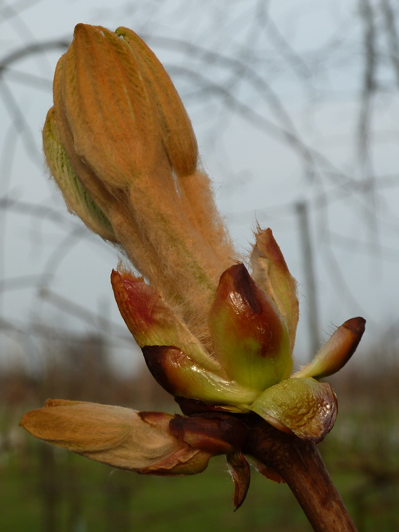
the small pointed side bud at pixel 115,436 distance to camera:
0.152 m
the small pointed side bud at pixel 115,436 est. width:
0.010 m
